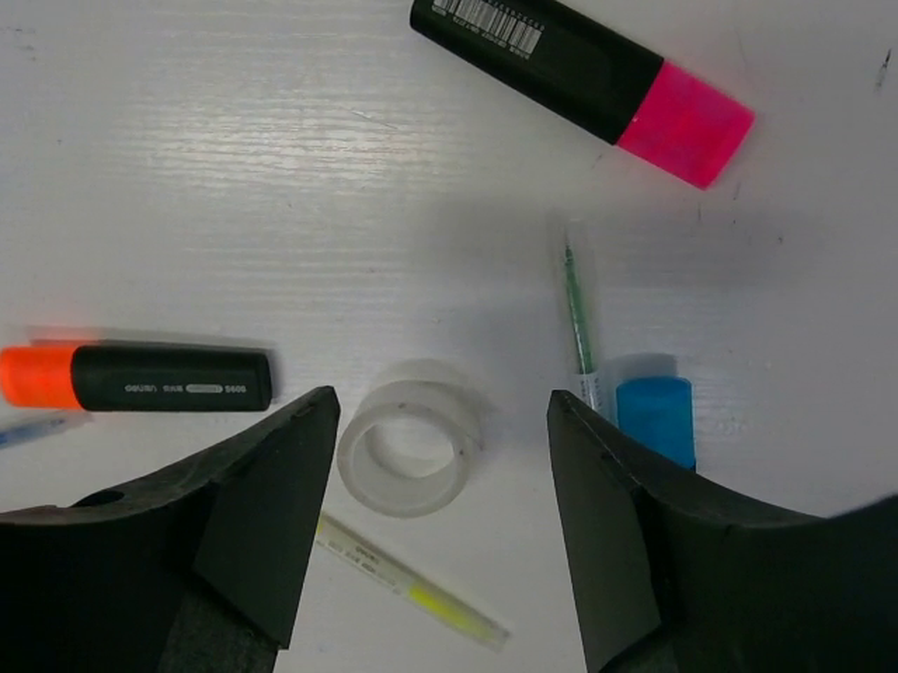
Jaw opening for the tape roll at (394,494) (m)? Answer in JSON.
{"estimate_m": 0.050}
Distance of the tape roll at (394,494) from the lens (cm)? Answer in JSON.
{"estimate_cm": 23.0}
